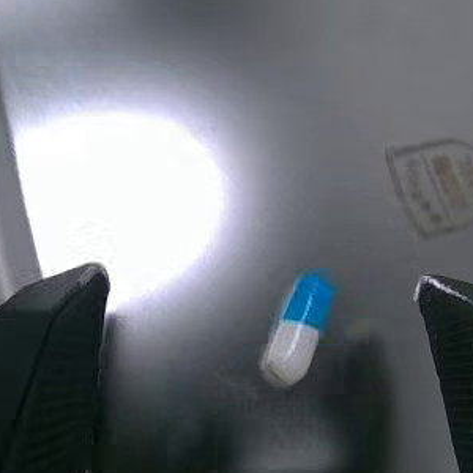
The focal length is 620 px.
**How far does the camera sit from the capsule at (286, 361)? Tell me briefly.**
The z-distance from the camera to the capsule at (286, 361) is 11.2 cm.

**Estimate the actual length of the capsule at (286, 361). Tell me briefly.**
The maximum extent of the capsule at (286, 361) is roughly 2.2 cm.

